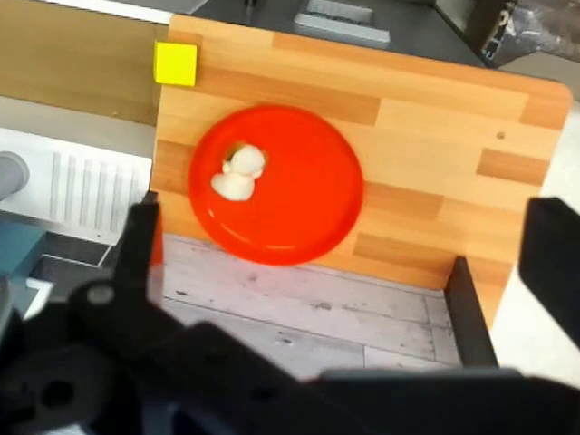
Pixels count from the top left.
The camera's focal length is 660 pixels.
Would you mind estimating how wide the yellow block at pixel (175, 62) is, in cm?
4.4 cm
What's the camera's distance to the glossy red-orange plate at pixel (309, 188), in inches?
27.7 in
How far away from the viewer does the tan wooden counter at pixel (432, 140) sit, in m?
0.667 m
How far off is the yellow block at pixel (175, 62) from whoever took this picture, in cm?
66.4 cm
